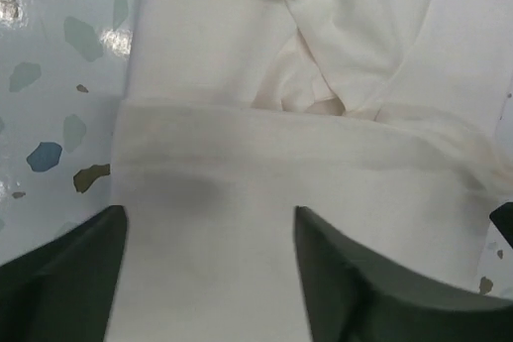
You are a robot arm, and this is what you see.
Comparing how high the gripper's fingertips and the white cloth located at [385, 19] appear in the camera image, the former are lower.
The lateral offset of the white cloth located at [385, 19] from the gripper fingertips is 100 mm to the right.
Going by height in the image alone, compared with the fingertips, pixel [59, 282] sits lower.
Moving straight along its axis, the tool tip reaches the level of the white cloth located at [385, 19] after 126 mm.
